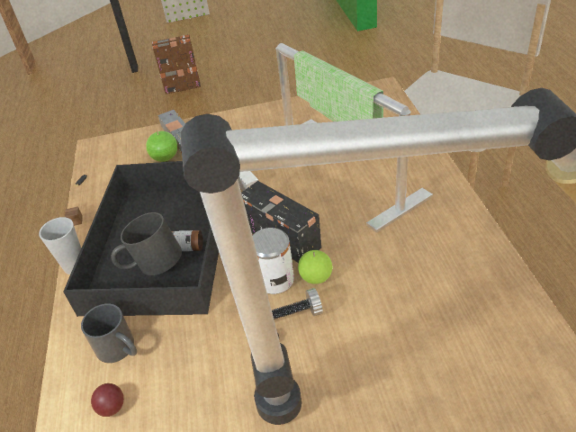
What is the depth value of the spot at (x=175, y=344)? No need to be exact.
40 inches
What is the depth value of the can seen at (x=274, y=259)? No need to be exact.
40 inches
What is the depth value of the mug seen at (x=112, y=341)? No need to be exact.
38 inches
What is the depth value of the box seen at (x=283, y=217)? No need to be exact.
43 inches
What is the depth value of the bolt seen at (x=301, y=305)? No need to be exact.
40 inches
